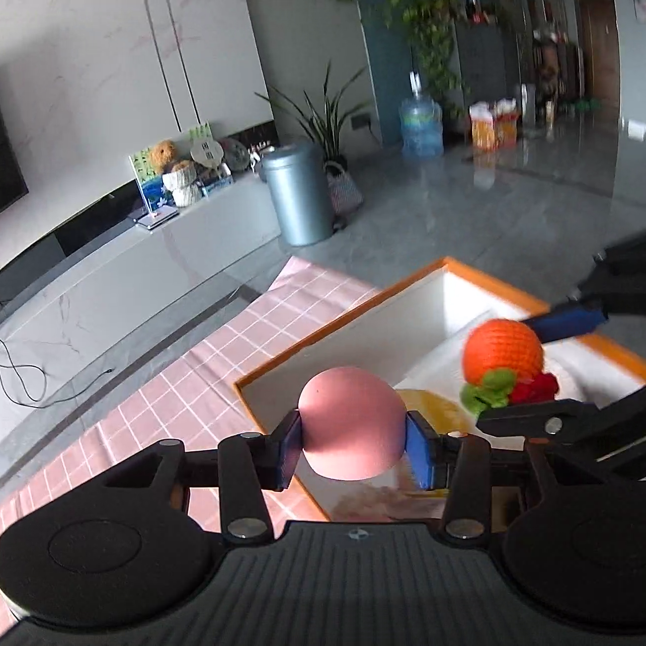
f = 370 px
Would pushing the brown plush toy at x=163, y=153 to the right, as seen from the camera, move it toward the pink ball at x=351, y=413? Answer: yes
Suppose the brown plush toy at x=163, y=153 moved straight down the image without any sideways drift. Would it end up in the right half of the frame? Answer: no
